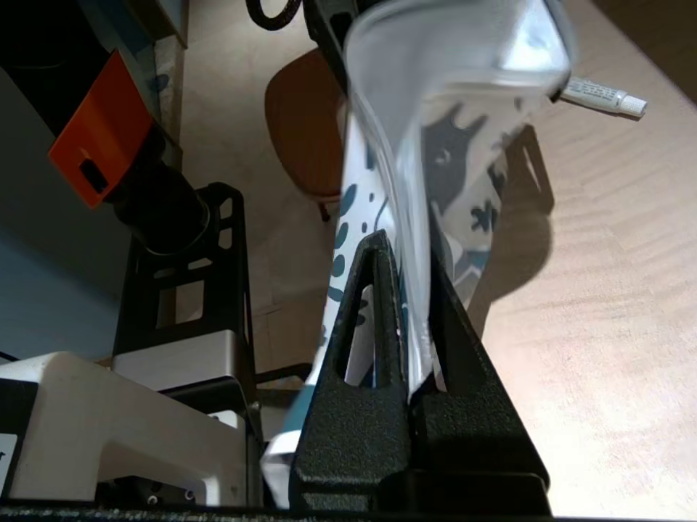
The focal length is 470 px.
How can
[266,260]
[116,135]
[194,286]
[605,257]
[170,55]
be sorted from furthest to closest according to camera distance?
[170,55], [266,260], [194,286], [116,135], [605,257]

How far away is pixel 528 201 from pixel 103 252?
1.140 metres

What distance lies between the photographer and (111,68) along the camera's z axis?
40.4cm

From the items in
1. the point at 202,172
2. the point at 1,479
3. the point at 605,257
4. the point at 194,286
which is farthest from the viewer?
the point at 202,172

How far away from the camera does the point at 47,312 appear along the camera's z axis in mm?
1036

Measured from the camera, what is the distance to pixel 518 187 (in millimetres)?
288

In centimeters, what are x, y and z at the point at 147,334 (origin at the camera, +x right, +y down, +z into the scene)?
(-23.1, 8.4, 53.6)

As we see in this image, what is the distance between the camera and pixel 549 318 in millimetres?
238

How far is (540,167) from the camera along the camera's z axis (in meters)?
0.291

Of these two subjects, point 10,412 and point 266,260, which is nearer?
point 10,412

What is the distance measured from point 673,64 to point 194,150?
1771mm

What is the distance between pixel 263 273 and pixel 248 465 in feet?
3.123

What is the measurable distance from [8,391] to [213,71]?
85.91 inches

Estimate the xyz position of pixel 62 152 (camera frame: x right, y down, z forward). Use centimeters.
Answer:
(-25.5, -9.7, 41.6)

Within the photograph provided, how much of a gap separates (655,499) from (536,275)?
114 mm

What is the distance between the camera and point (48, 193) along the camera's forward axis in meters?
1.045

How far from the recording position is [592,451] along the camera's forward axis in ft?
0.659

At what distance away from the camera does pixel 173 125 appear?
1897 mm

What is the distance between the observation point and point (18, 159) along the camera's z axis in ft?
3.255

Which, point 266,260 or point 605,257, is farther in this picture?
point 266,260

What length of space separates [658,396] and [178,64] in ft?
7.880

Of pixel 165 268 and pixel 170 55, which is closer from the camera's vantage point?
pixel 165 268

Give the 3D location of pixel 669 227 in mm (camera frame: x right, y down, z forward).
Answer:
(171, -18, 245)
